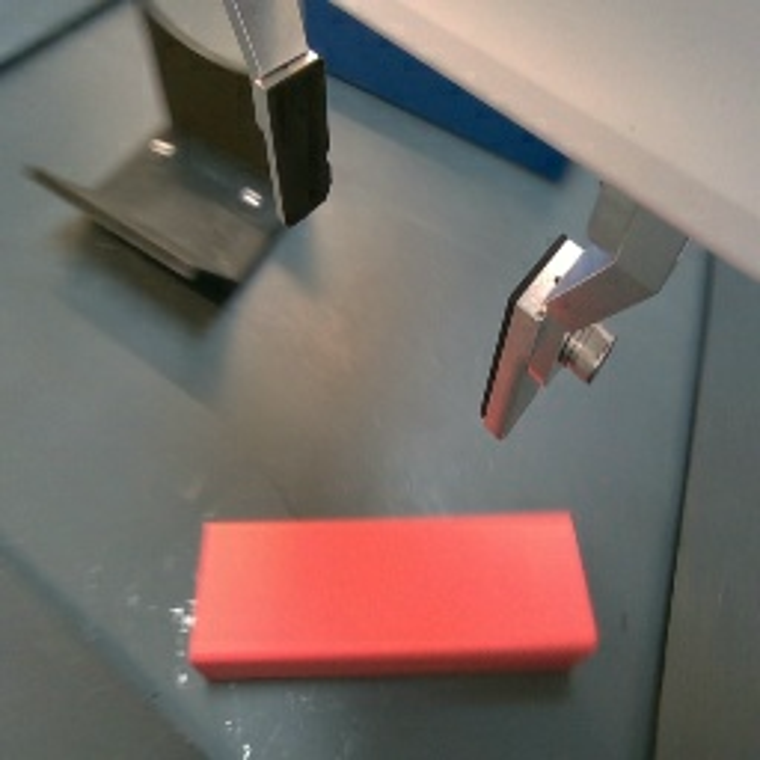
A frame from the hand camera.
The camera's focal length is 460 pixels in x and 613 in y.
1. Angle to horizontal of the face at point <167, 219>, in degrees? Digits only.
1
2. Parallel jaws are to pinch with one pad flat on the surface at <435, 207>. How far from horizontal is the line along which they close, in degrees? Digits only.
90
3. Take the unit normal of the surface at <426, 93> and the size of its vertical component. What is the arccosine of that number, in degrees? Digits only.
88
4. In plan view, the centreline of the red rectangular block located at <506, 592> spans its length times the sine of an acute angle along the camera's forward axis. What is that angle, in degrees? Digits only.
2
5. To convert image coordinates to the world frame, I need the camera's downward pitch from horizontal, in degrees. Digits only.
54
